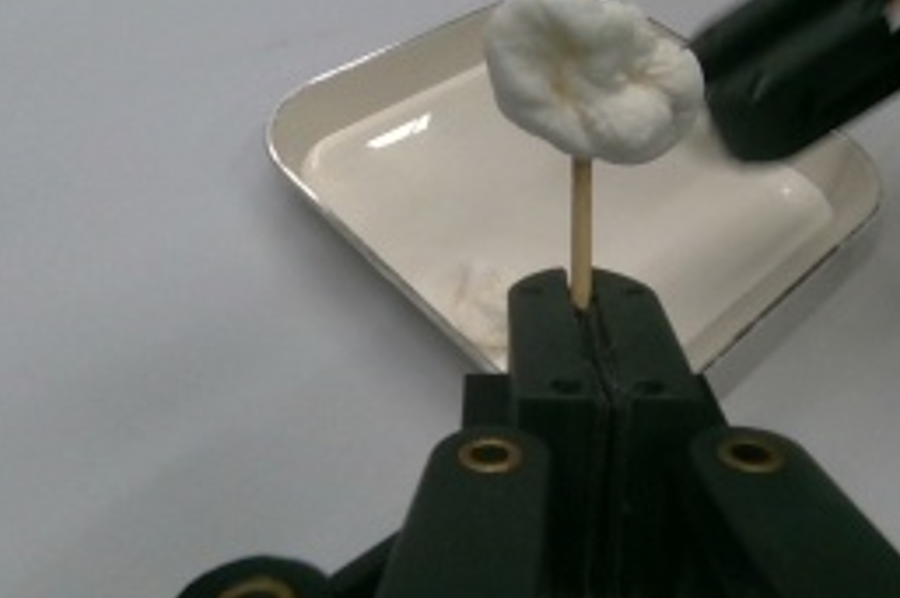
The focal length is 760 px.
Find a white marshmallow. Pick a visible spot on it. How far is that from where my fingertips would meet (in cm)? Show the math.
Where the fingertips would meet: at (562, 341), depth ~ 11.4 cm
White marshmallow: at (551, 47), depth ~ 9.3 cm
Ahead = object depth - fingertip depth = 9.3 - 11.4 = -2.1 cm
Right of the fingertips ~ -0.3 cm
Down from the fingertips ~ -3.7 cm
Total distance = sqrt(ahead**2 + right**2 + down**2) = sqrt((-2.1)**2 + (-0.3)**2 + (-3.7)**2) = 4.3 cm
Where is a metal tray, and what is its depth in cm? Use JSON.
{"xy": [421, 176], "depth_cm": 24.2}
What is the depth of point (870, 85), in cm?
15.7
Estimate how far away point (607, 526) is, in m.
0.079
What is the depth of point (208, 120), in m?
0.254
